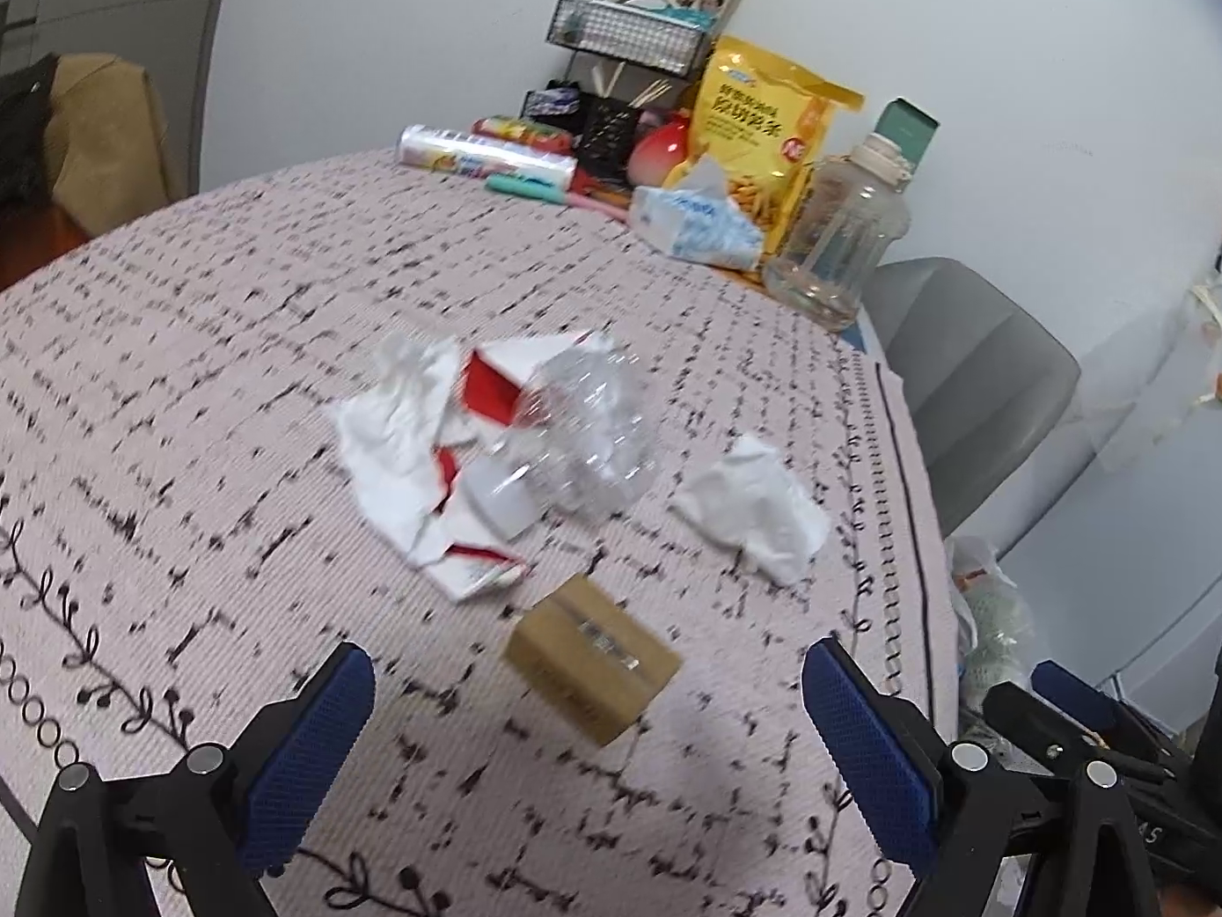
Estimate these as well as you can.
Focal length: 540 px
The white tissue wad at pixel 750,505 is how far from the camera in m? Round it. Answer in JSON.
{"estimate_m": 0.21}
Please estimate how far the yellow snack bag at pixel 764,115 lies from the white tissue wad at pixel 750,505. I need it in m. Round it. Answer in JSON.
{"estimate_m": 0.63}
From this photo, how wide is the small brown cardboard box at pixel 578,648 in m? Round it. Answer in JSON.
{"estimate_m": 0.04}
